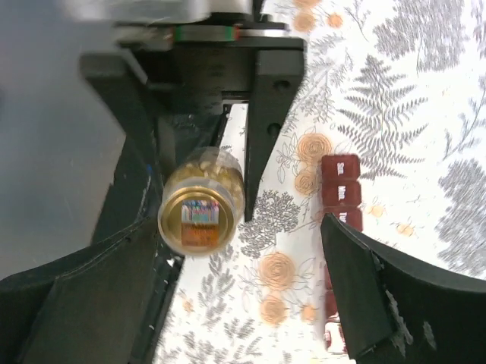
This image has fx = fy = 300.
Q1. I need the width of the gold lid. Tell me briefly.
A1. The real width of the gold lid is roughly 3.8 centimeters.

